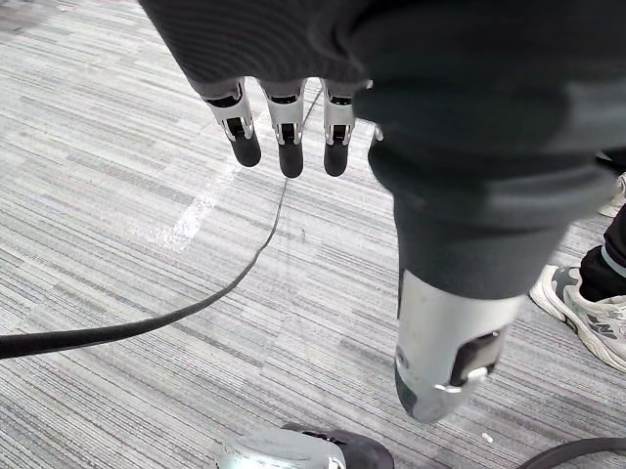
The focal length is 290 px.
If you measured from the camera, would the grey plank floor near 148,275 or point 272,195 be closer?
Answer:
The grey plank floor near 148,275 is nearer the lens.
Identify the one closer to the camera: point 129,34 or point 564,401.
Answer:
Going with point 564,401.
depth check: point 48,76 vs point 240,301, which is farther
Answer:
Point 48,76 is further.
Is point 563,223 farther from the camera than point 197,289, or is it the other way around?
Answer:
Point 197,289, it's more distant.
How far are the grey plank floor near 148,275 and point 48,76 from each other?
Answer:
Straight line: 0.91 meters.
